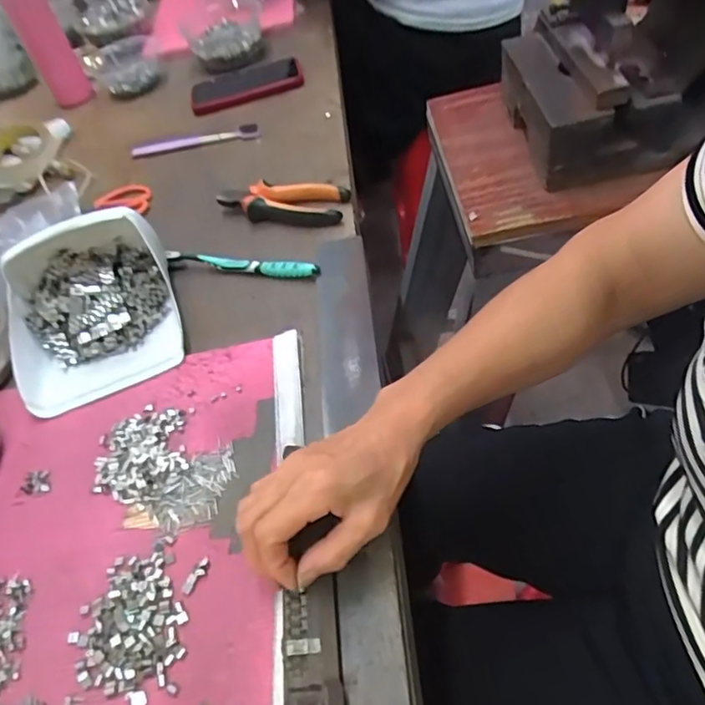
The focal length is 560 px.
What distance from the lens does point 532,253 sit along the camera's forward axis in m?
0.623

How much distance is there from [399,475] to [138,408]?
257 millimetres

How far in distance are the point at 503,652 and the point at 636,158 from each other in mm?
521

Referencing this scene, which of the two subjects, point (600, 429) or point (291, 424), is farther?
point (600, 429)

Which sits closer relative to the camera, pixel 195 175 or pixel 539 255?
pixel 539 255

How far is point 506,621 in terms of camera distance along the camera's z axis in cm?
55.5

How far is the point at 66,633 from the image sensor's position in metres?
0.375

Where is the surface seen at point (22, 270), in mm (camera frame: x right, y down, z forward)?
(-339, -85, 577)

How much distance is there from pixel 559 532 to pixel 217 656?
34.7 centimetres

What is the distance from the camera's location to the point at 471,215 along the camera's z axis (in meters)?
0.619

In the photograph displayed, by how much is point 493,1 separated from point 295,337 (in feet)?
3.151

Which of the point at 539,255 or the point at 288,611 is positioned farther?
the point at 539,255

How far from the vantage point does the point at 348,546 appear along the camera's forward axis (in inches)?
13.35

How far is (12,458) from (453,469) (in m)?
0.404

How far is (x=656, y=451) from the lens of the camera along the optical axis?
1.757 feet

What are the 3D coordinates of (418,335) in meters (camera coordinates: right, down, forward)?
(0.141, -0.036, 1.191)

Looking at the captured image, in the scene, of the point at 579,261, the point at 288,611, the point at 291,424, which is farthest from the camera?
the point at 291,424

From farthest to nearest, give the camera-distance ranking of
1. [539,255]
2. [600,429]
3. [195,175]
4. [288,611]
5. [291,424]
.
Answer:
1. [195,175]
2. [539,255]
3. [600,429]
4. [291,424]
5. [288,611]

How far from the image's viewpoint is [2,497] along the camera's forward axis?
45.1cm

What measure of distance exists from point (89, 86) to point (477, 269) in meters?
0.747

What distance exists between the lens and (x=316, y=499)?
1.067 ft

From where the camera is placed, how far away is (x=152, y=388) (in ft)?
1.627

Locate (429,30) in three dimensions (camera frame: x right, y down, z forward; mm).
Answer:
(164, -684, 1192)
